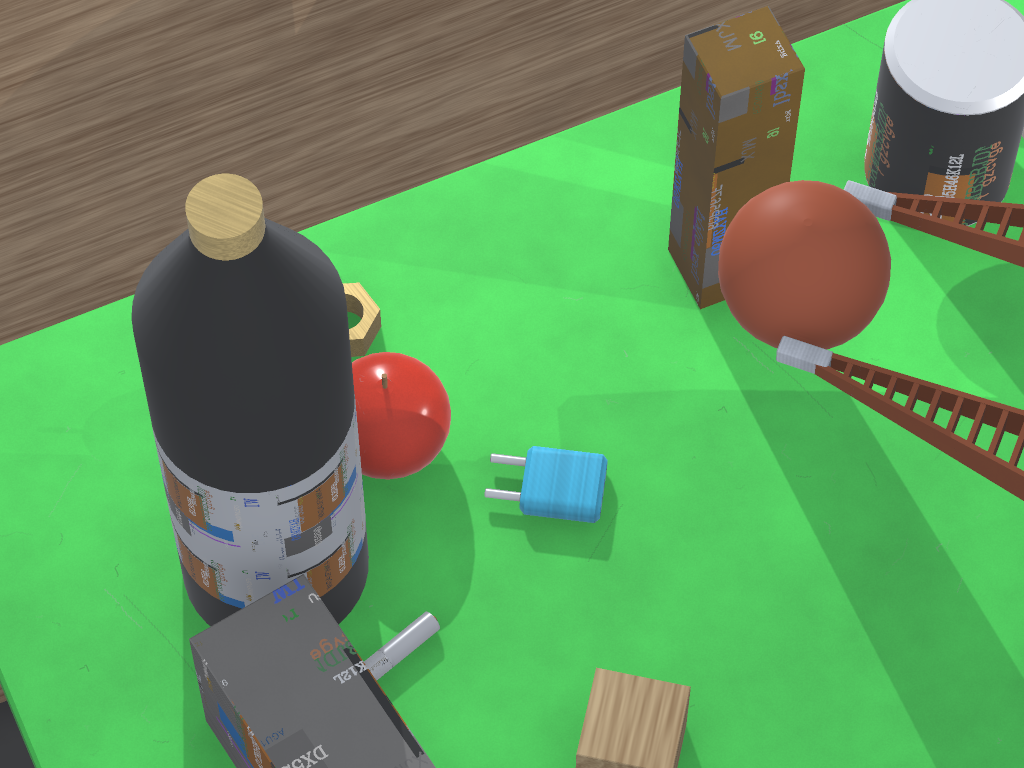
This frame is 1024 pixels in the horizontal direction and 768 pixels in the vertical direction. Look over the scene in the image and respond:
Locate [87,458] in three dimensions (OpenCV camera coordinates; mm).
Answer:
(-204, 36, 1538)

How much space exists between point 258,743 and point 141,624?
14.8cm

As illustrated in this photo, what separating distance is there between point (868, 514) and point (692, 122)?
8.18 inches

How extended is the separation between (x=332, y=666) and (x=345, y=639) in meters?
0.01

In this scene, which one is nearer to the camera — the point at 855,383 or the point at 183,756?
the point at 855,383

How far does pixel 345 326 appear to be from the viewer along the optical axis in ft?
4.29

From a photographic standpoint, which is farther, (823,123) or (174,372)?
(823,123)

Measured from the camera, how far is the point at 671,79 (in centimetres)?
208.5

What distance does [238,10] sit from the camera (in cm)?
182.1

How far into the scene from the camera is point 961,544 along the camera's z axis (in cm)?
151.5

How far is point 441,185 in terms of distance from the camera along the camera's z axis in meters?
1.62

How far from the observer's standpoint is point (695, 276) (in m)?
1.56

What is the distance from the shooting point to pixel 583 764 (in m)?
1.42

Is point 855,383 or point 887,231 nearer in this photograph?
point 855,383

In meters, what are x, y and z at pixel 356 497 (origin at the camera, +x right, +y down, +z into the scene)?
(-0.069, 0.051, 1.425)

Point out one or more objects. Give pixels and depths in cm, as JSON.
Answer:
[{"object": "bottle", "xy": [252, 406], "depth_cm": 129.0}, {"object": "ball", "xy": [804, 265], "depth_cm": 120.4}]

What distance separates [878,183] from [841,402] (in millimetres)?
119

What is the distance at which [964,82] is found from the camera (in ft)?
4.96
